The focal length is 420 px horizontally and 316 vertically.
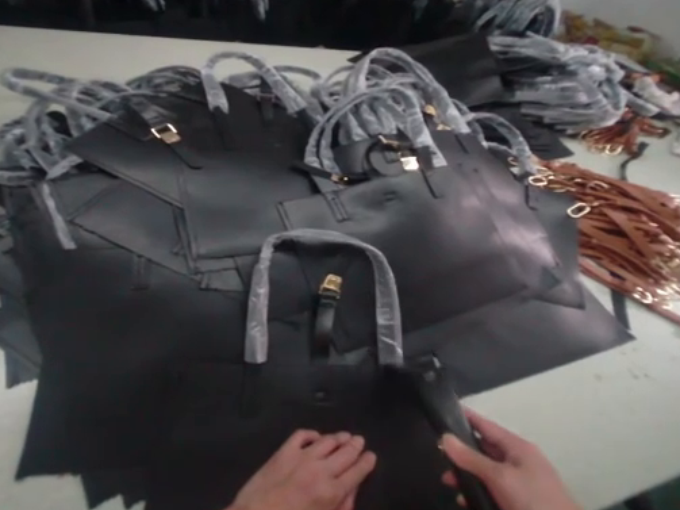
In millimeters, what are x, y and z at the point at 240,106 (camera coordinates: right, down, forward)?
(-170, -336, 674)

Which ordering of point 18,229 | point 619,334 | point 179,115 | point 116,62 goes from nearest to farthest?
1. point 18,229
2. point 179,115
3. point 619,334
4. point 116,62

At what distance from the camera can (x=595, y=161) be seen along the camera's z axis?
99.8 cm

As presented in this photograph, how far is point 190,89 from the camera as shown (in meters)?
0.70

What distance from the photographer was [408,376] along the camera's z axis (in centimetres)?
56.3

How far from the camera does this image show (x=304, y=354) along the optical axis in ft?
1.83

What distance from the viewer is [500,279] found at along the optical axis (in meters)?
0.68

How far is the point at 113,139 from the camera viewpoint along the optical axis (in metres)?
0.55

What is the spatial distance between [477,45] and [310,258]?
767 mm

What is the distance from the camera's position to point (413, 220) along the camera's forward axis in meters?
0.63

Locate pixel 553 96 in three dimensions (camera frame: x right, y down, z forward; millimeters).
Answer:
(487, -477, 908)

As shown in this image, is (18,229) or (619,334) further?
(619,334)

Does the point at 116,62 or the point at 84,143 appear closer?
the point at 84,143

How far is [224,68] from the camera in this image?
0.72 meters

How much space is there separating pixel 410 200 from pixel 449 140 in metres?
0.18

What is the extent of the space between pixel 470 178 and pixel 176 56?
104.2 centimetres

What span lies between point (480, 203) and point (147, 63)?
100.7cm

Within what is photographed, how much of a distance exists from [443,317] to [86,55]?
43.48 inches

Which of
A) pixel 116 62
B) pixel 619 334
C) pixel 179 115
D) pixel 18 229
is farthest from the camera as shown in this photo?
pixel 116 62

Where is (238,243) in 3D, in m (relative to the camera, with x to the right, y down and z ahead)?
(-0.133, -0.021, 0.557)

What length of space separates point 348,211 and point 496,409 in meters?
0.38

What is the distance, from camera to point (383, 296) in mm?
589
